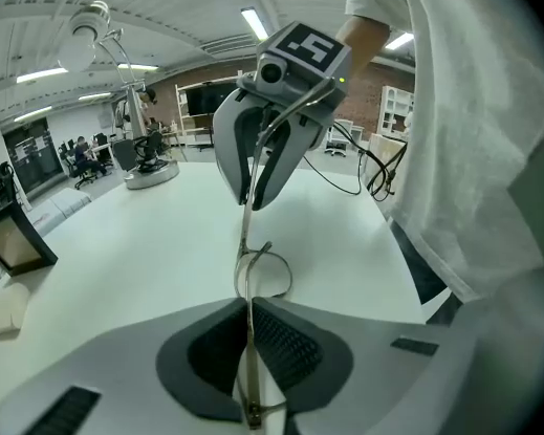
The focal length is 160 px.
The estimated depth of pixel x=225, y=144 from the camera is 12 centimetres.
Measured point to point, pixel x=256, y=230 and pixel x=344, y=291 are 12 centimetres apart.
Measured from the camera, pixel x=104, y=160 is 256 centimetres away.
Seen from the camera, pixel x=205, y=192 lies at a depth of 28 centimetres.
